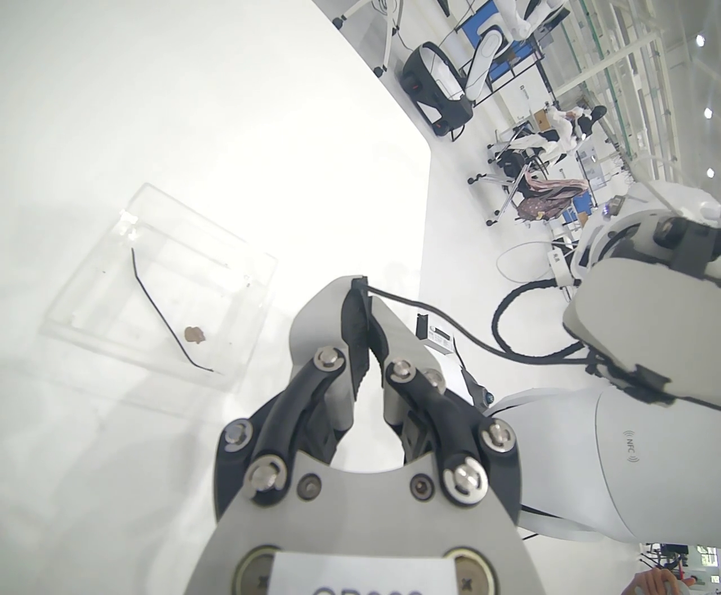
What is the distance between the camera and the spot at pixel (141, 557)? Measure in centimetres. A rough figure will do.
Depth: 14 centimetres.
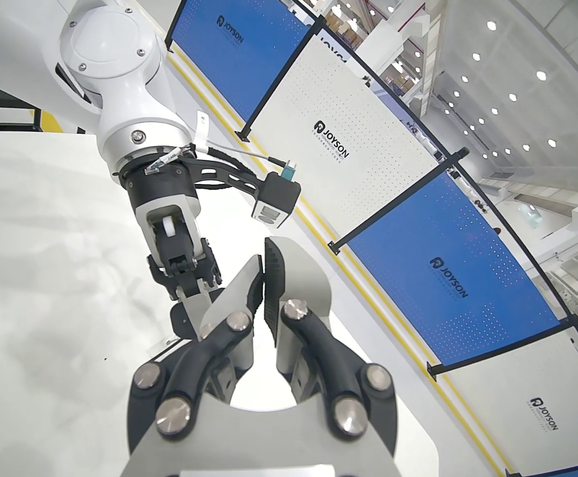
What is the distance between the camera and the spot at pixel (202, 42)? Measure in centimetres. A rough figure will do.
Depth: 195 centimetres.
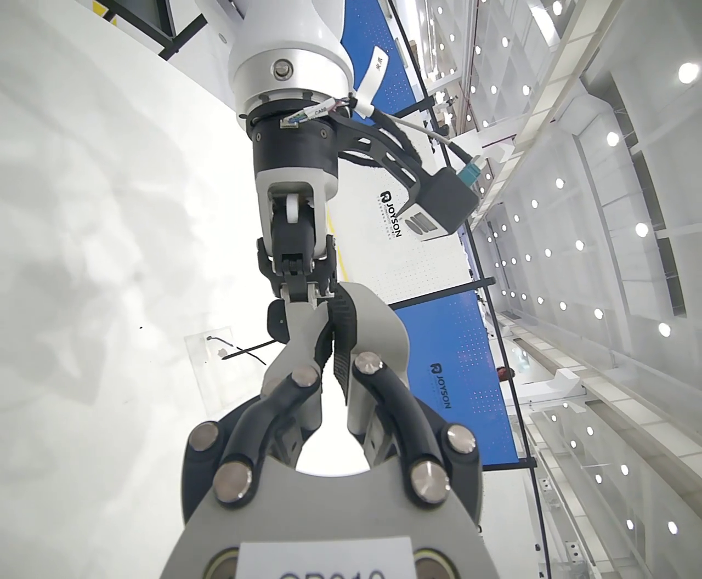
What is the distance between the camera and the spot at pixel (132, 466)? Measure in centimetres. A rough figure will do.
Depth: 20 centimetres.
